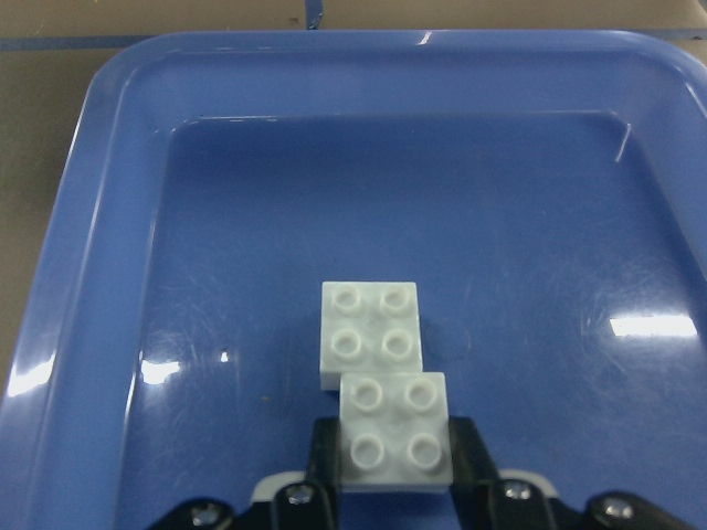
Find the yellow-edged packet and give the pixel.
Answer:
I don't see the yellow-edged packet anywhere in the frame.
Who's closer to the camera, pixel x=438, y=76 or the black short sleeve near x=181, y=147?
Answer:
I can't answer that: there isn't a black short sleeve in the photo.
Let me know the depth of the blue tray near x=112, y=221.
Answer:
18.1 centimeters
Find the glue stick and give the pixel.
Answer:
I can't answer that: there isn't a glue stick in the photo.
